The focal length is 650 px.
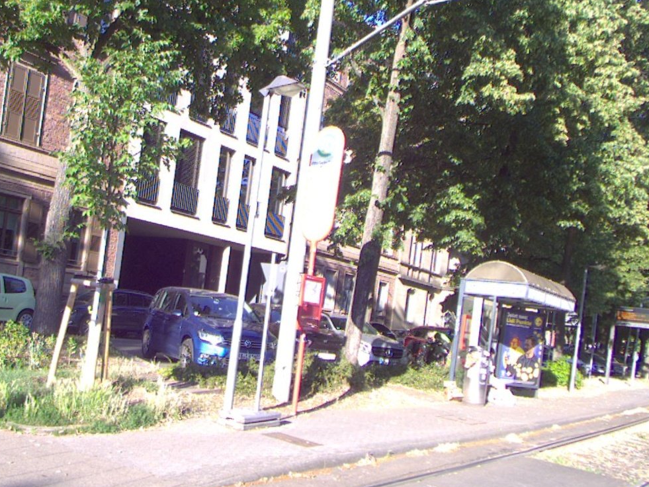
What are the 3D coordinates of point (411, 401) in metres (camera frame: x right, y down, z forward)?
(1.62, 2.92, 12.86)

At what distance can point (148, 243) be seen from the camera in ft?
105

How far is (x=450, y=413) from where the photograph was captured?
11.9m

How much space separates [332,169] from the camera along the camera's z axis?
30.8 ft

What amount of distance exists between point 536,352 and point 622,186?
4.28 m

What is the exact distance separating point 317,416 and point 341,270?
28611 mm

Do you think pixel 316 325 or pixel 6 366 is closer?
pixel 6 366

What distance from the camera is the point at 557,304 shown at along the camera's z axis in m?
16.2

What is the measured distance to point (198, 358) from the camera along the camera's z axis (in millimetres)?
11488

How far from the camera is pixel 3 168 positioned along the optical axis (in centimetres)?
1962

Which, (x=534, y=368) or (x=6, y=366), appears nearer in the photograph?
(x=6, y=366)

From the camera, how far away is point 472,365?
553 inches

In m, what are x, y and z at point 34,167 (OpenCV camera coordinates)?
(-9.58, -2.48, 20.57)

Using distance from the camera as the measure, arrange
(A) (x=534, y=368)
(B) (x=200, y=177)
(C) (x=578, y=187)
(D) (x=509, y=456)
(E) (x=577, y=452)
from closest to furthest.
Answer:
1. (D) (x=509, y=456)
2. (E) (x=577, y=452)
3. (C) (x=578, y=187)
4. (A) (x=534, y=368)
5. (B) (x=200, y=177)

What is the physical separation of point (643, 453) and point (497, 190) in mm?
6444

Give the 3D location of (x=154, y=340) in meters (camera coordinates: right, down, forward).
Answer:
(-3.71, 2.03, 13.82)

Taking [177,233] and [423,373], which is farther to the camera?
[177,233]

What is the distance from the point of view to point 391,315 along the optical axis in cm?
4382

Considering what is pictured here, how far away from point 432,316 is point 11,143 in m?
36.4

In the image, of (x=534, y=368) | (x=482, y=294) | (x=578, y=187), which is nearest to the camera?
(x=482, y=294)

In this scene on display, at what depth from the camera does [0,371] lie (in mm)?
7232

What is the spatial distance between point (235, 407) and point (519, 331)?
1098cm

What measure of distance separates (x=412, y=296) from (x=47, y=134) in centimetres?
3099
